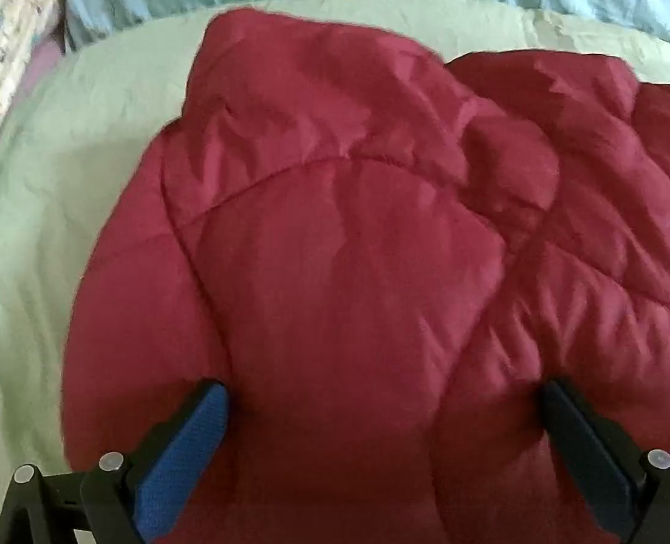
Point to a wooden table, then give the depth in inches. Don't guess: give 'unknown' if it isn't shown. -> unknown
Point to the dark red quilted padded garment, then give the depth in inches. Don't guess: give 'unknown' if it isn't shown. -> (381, 283), 5 in
